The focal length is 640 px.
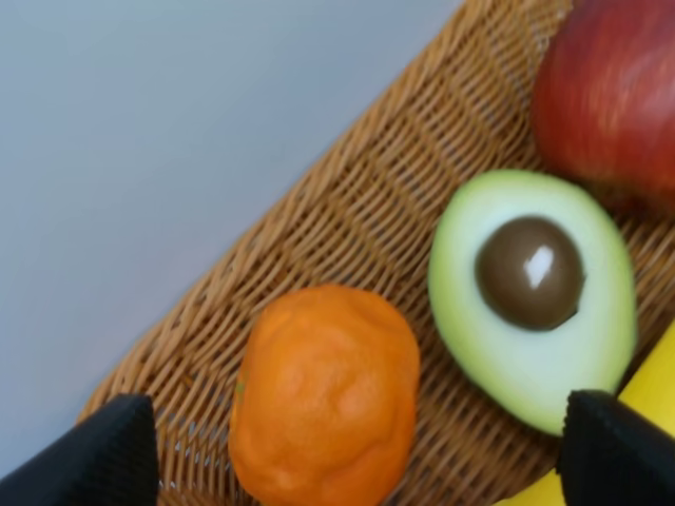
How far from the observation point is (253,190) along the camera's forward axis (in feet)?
0.758

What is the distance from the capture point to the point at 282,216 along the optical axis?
23.3cm

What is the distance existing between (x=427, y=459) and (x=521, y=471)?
32mm

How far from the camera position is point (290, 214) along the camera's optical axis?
0.765 feet

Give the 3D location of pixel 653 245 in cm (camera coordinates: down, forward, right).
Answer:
(-0.2, 24.5, 11.9)

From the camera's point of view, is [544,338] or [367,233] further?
[367,233]

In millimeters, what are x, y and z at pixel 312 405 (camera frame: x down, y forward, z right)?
(42, 173, -7)

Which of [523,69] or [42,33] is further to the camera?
[523,69]

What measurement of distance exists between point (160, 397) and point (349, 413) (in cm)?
7.9

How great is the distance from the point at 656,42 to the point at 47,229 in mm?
188

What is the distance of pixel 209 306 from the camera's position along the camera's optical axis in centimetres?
22.2

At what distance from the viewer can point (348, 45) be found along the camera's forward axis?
0.234 metres

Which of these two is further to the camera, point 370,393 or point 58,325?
point 58,325

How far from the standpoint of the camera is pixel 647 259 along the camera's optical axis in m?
0.243

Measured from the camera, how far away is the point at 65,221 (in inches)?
7.53

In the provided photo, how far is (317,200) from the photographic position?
9.33 inches

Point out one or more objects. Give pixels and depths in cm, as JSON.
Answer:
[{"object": "orange", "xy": [324, 390], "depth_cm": 17.4}]

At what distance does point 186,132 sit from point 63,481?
0.142 m
